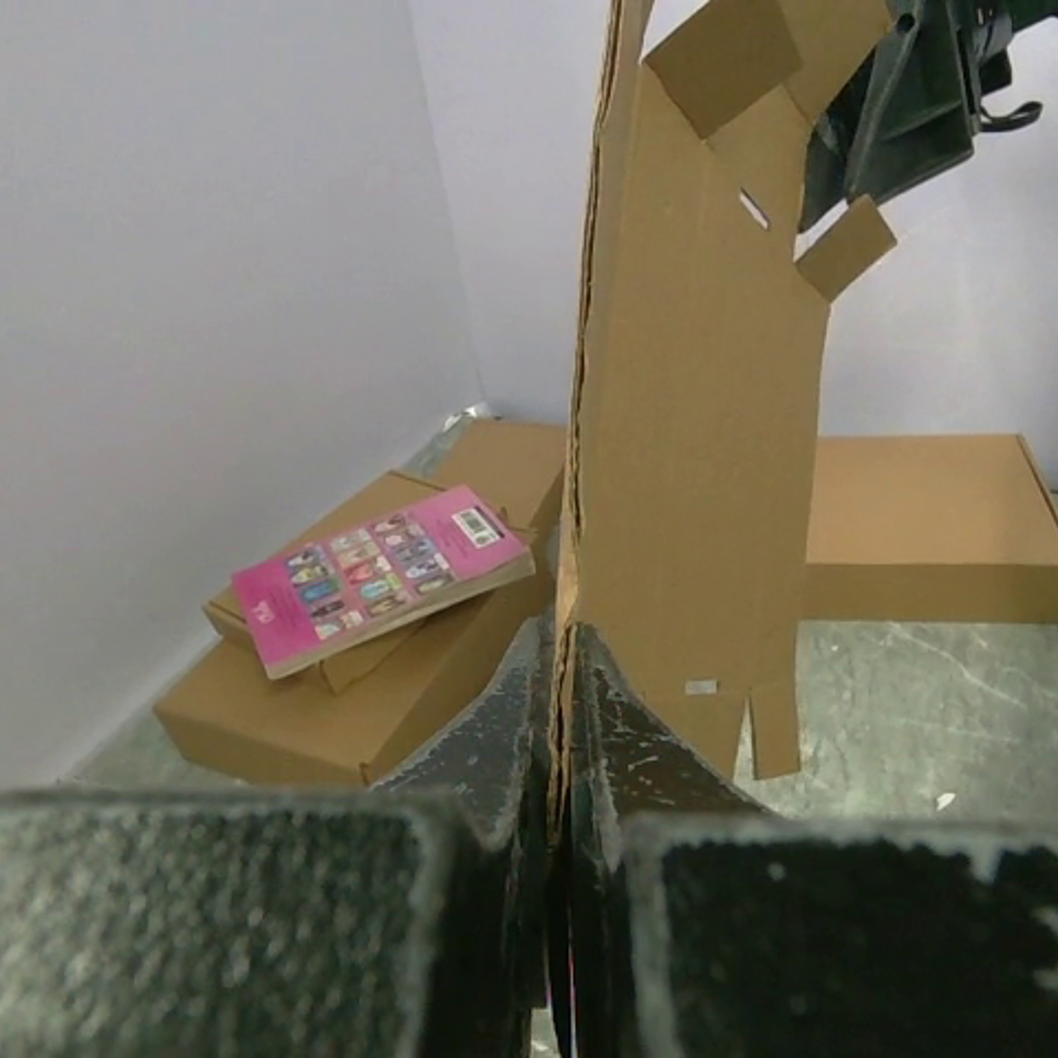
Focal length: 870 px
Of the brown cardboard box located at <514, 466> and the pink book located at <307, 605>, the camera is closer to the pink book.
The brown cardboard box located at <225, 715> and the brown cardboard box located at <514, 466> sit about 377mm from each other.
